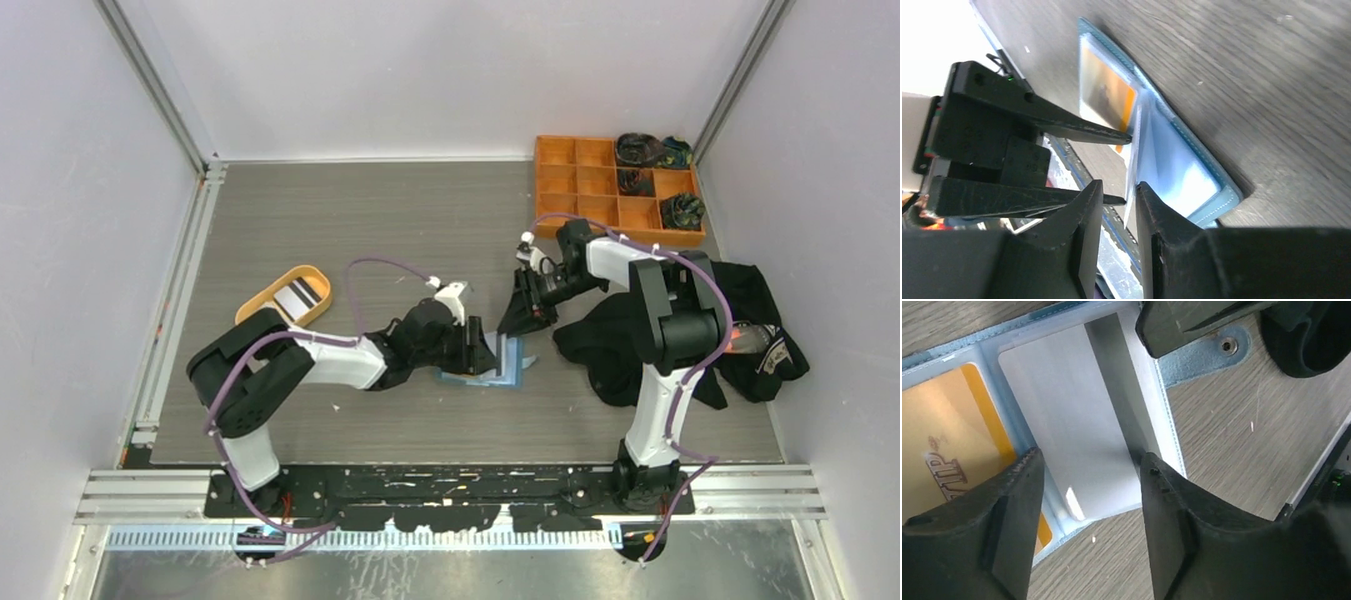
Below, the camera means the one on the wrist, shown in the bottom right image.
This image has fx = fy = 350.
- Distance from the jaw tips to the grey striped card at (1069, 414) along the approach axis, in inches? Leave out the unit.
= 0.5
